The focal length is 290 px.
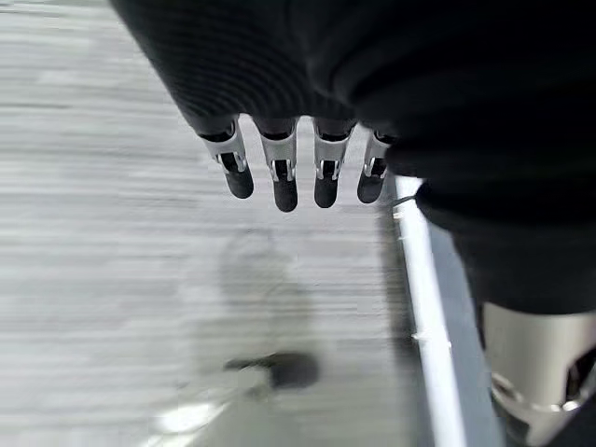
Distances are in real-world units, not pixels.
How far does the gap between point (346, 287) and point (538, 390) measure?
559 millimetres

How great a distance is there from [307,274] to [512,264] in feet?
1.833

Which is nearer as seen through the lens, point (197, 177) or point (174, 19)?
point (174, 19)

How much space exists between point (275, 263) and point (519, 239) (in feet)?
1.854

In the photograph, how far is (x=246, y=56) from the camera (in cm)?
7.0

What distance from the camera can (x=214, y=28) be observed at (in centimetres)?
6.5

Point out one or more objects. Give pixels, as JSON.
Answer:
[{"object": "floor", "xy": [111, 261]}]

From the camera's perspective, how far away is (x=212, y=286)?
1.905ft

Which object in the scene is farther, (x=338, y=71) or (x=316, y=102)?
(x=316, y=102)

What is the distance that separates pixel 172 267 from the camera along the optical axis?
1.915ft

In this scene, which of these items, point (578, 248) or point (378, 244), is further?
point (378, 244)

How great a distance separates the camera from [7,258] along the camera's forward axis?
55.8cm

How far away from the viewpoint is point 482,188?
58 mm

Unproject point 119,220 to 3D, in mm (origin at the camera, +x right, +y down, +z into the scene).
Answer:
(-359, -5, 600)

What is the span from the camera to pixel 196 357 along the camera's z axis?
54.4cm

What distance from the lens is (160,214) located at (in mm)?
611

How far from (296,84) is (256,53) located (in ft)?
0.040

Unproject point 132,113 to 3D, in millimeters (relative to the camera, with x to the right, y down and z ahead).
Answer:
(-365, -243, 672)
